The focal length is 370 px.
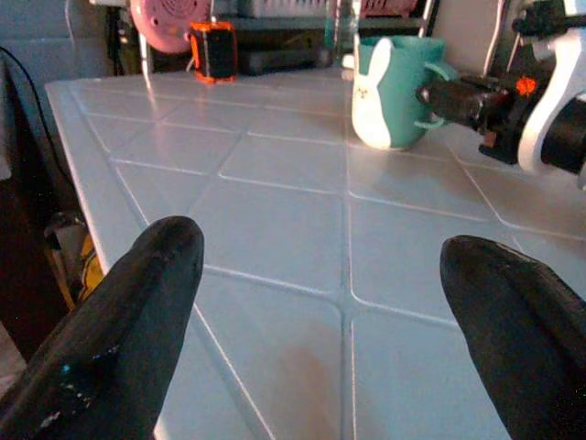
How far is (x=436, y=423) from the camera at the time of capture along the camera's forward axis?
0.132 meters

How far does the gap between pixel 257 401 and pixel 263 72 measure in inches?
24.42

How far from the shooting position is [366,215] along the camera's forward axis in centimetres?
25.5

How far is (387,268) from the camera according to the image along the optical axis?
20.7 centimetres

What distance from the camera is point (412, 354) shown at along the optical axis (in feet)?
0.516

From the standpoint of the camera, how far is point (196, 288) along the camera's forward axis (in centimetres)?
9.8

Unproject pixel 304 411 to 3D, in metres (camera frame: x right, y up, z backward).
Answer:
(0.003, -0.070, -0.134)

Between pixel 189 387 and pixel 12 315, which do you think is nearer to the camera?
pixel 189 387

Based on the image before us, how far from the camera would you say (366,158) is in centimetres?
34.5

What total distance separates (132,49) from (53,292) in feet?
1.460

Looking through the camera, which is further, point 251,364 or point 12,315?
point 12,315

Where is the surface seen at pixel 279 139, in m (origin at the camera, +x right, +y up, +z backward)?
(-0.018, 0.080, -0.380)

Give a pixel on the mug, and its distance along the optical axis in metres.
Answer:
(394, 87), 0.317 metres

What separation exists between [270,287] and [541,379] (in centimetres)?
13.9

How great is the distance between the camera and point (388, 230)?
0.787 ft

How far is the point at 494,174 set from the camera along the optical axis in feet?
1.057

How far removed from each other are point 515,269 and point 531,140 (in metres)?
0.190

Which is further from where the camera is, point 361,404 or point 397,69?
point 397,69
